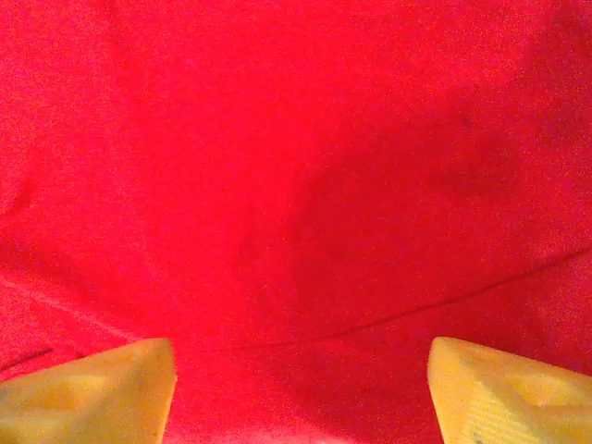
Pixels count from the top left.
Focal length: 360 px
Q1. Along the viewing direction, how far away is the surface at (40,409)? Reply in plain English.
A1. It's roughly 6.1 centimeters from the lens.

Q2. In this photo, does the surface at (128,359) lie less than 3 centimeters from the point the shot was taken from?
A2. no

Q3. Which is farther away in this picture, the surface at (131,81) or the surface at (131,276)? Reply in plain English.
A3. The surface at (131,276) is the farther one.

Q4. Find the distance between the surface at (48,102) and the camera. Reply in plain English.
A4. Around 12.7 centimeters.

Q5. Give me the range from the camera to the surface at (35,228). Reply in plain English.
A5. The camera is 14.0 centimeters from the surface at (35,228).

